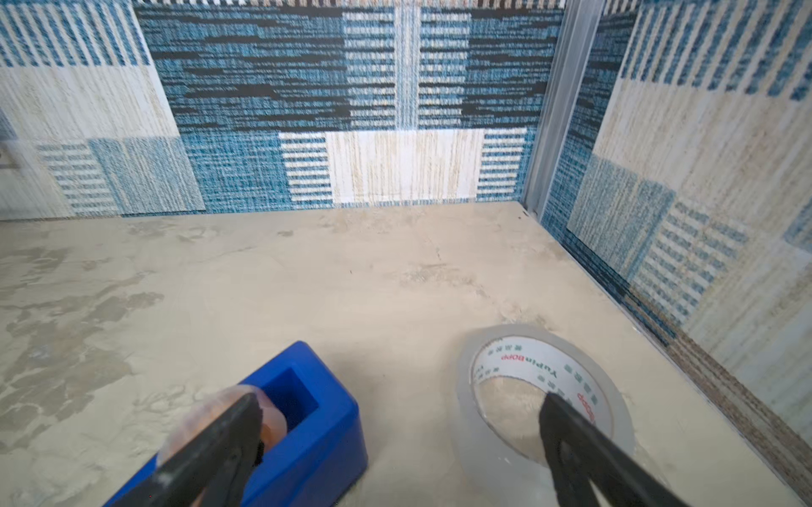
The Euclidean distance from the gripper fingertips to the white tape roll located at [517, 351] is 147 millimetres.
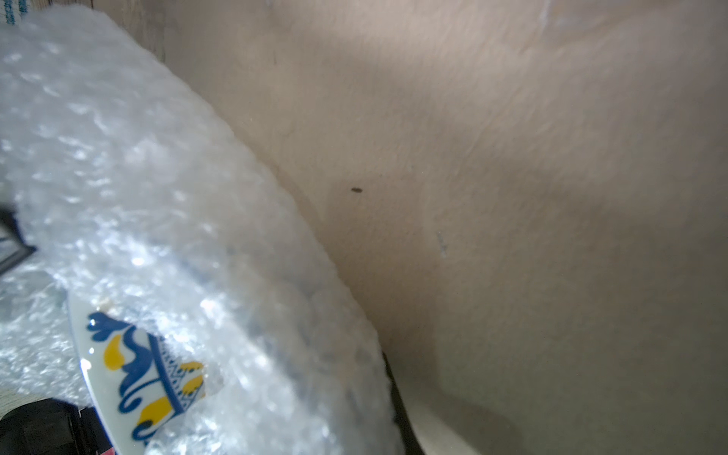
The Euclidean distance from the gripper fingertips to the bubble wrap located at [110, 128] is 99 millimetres.
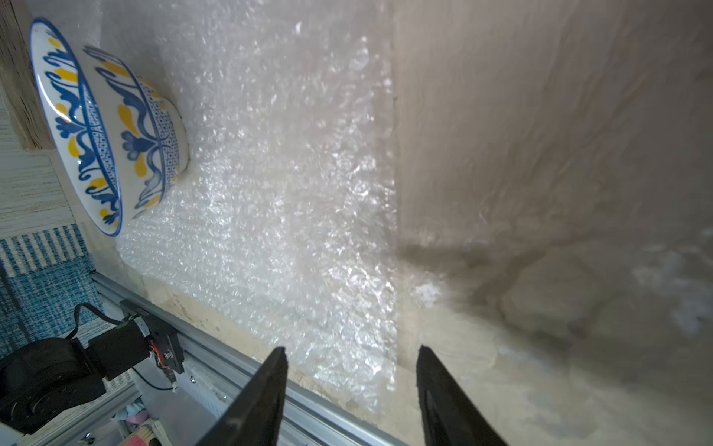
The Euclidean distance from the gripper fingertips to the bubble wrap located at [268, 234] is 103 millimetres.
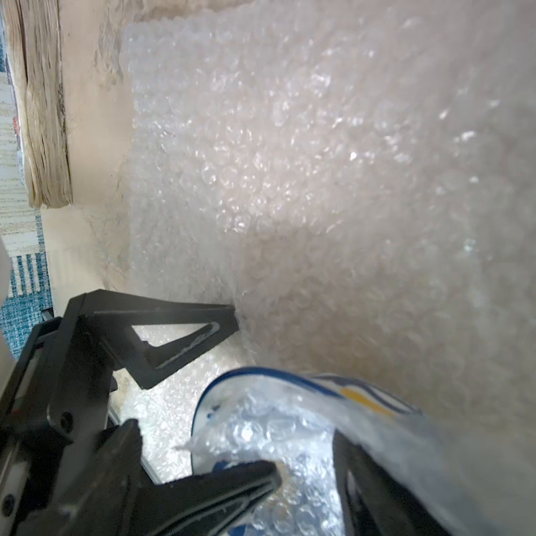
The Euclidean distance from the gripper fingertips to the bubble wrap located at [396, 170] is 98 millimetres.
